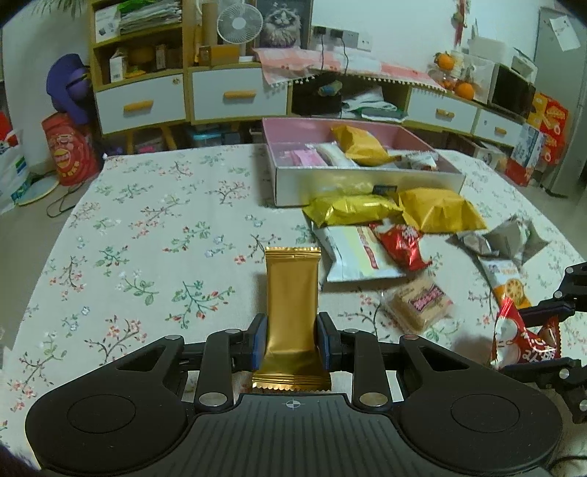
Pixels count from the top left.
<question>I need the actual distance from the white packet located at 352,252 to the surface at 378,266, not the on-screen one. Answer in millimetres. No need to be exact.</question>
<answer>about 25 mm</answer>
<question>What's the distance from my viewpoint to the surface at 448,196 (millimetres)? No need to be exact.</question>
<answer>about 261 mm</answer>
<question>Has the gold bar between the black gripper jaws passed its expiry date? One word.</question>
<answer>Unknown</answer>
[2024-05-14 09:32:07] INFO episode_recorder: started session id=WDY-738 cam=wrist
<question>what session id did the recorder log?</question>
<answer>Session id WDY-738</answer>
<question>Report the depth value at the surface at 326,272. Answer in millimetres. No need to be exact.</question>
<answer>about 228 mm</answer>
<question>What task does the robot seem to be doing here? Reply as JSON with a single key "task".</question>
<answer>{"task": "picking up packets from the table, likely to sort them into the box"}</answer>
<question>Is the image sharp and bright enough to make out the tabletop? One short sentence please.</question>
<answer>Yes, the tabletop is evenly lit and mostly in focus.</answer>
